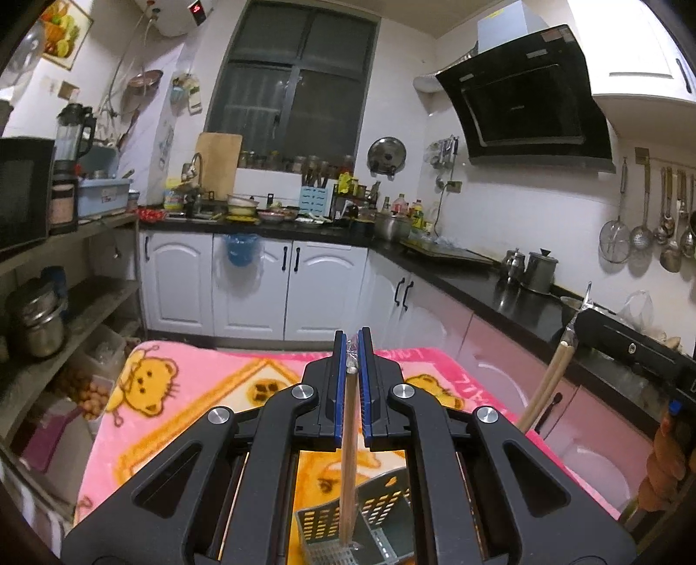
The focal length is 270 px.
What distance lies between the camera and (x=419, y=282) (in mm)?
986

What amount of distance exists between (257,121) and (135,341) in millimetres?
1665

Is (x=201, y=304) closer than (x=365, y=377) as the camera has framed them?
No

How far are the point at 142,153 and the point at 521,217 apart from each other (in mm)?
2119

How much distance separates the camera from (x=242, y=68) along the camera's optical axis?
58.51 inches

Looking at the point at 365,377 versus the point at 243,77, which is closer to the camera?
the point at 365,377

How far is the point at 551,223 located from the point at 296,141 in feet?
5.563

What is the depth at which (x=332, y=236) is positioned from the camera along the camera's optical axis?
4.491 feet

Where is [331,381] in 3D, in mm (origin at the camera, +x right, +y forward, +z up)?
(-5, 83, -34)

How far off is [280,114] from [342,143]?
1.719 ft

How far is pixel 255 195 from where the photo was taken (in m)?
1.668

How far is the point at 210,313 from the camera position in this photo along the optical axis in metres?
1.311

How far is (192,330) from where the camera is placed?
131.0 centimetres

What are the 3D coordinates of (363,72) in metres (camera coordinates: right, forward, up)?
(0.129, 1.691, 1.635)

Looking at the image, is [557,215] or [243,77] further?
[243,77]

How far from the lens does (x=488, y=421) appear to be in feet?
0.199

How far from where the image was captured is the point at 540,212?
38.55 inches

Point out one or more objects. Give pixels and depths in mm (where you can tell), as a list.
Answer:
- pink bear blanket (183, 391): 396 mm
- grey perforated utensil basket (382, 513)
